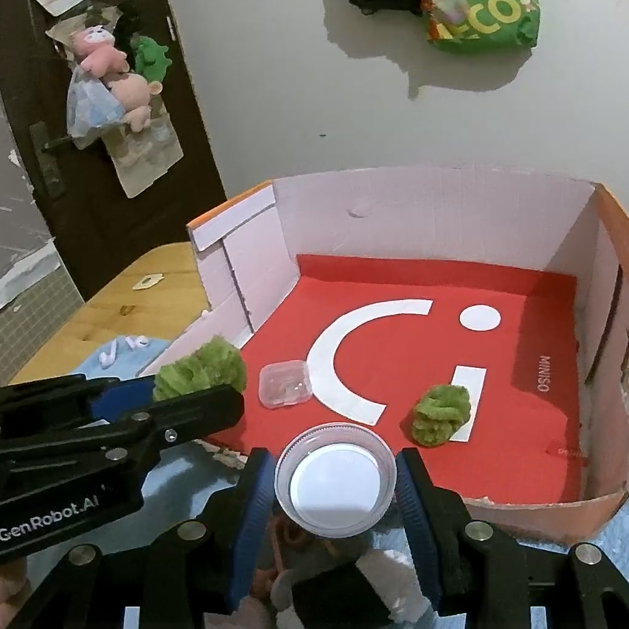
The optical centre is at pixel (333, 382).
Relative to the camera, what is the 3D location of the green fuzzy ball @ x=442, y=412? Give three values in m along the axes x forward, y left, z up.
(0.185, -0.055, -0.025)
